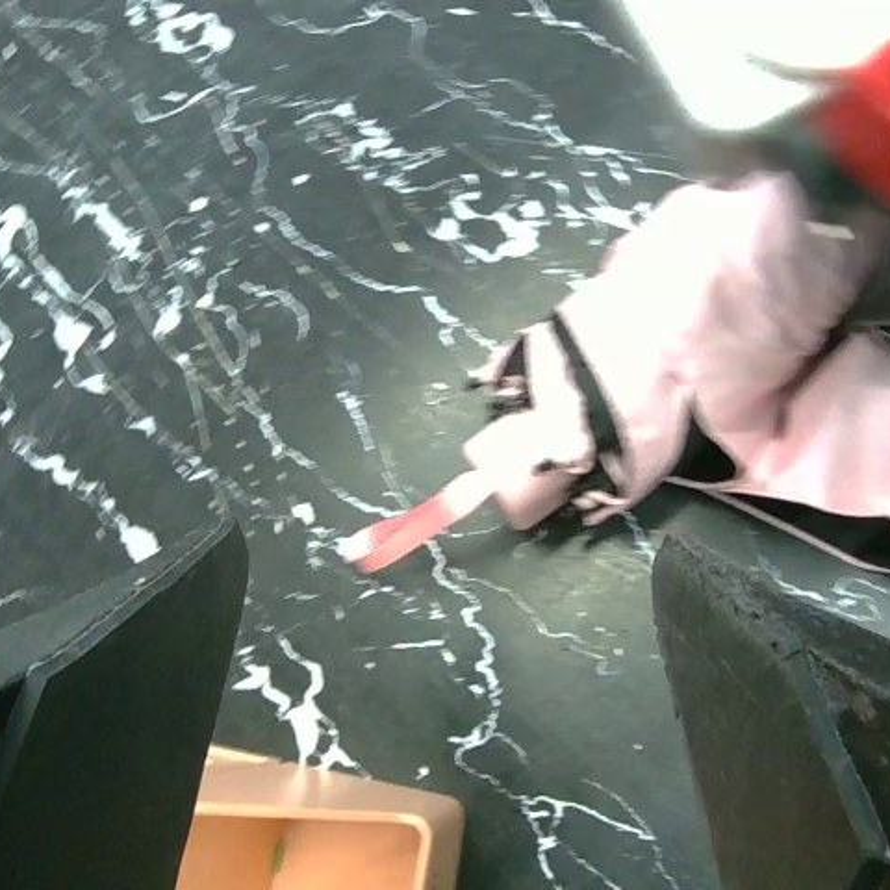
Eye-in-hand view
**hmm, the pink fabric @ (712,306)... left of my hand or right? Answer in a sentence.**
To grasp the pink fabric @ (712,306), the jaws have to slide right.

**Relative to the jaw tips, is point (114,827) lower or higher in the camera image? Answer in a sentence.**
Point (114,827) is lower in the camera image.

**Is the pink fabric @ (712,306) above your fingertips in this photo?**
Yes.

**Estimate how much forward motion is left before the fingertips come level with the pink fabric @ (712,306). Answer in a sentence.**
Projected onto the approach axis, the distance from the fingertips to the pink fabric @ (712,306) comes to 91 mm.

